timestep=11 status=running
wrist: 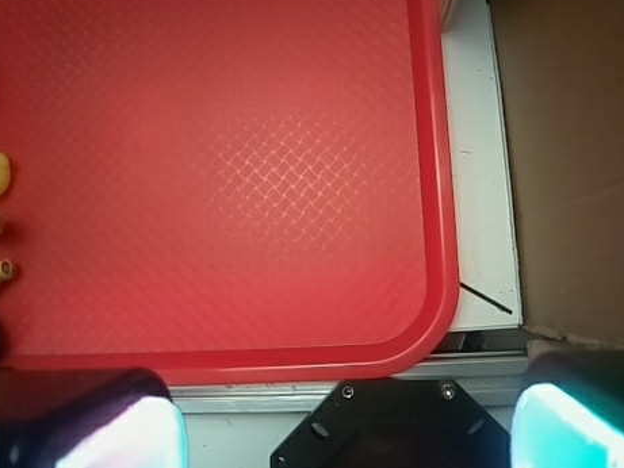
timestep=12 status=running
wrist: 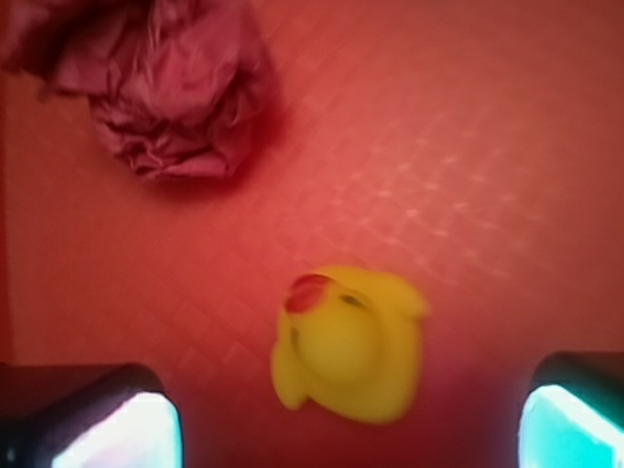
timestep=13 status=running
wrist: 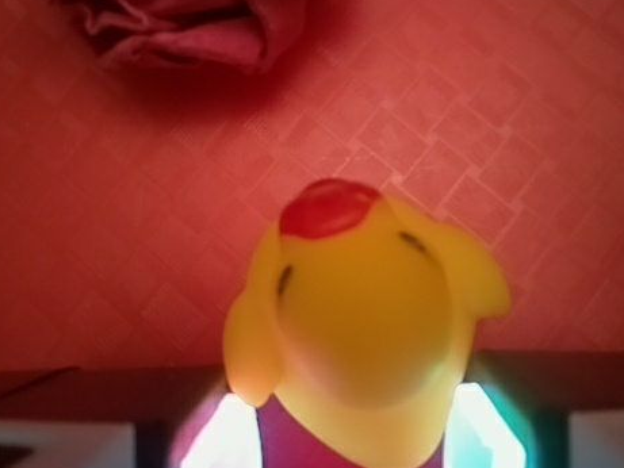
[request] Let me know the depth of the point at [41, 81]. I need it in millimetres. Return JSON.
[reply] {"value_mm": 79}
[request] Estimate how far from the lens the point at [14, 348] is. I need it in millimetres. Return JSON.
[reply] {"value_mm": 74}
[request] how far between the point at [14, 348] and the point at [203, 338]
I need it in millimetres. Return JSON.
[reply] {"value_mm": 33}
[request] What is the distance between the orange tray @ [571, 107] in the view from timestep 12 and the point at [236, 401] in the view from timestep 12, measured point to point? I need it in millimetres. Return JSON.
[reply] {"value_mm": 115}
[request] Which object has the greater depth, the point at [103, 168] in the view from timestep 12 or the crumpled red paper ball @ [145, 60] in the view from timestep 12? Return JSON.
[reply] {"value": "point at [103, 168] in the view from timestep 12"}
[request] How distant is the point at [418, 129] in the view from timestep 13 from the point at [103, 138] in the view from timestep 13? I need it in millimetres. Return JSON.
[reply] {"value_mm": 54}
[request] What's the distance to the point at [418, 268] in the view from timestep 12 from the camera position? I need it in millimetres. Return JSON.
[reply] {"value_mm": 110}
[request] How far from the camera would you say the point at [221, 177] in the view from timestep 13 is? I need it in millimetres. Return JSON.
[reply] {"value_mm": 75}
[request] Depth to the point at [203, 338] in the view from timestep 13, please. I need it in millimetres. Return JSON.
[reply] {"value_mm": 72}
